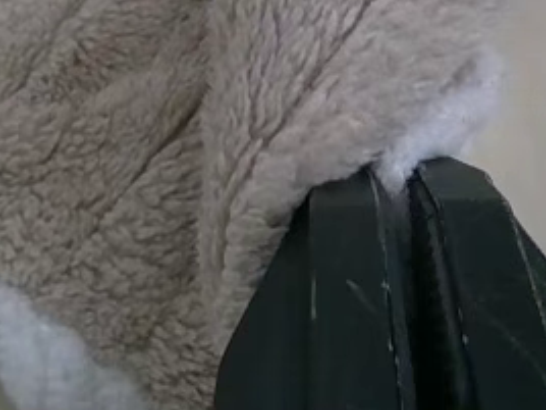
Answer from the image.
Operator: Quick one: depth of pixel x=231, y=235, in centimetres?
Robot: 7.9 cm
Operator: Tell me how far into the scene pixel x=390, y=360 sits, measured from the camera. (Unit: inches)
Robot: 2.5 in
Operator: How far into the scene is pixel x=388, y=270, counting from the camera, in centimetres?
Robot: 6.9 cm
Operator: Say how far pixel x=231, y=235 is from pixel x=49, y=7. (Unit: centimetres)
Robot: 4.4 cm
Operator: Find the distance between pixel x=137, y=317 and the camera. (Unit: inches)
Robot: 3.7 in
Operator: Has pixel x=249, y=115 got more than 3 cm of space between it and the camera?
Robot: yep
